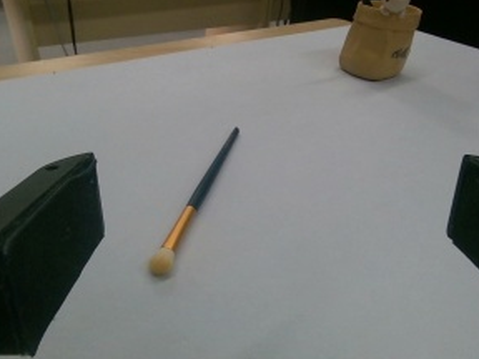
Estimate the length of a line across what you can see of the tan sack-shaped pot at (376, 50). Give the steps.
Actual span: about 7.0 cm
Edge pixels: (366, 78), (387, 15)
Span in the image = sqrt((387 - 366)^2 + (78 - 15)^2) = 66 px
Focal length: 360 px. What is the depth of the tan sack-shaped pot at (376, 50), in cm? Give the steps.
Depth = focal length * actual span / span in the image = 360 * 7.0 / 66 = 38.2 cm
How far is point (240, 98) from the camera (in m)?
0.360
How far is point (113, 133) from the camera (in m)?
0.290
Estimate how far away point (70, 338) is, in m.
0.154
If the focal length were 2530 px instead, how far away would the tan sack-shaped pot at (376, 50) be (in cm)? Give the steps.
Depth = focal length * actual span / span in the image = 2530 * 7.0 / 66 = 268.3 cm
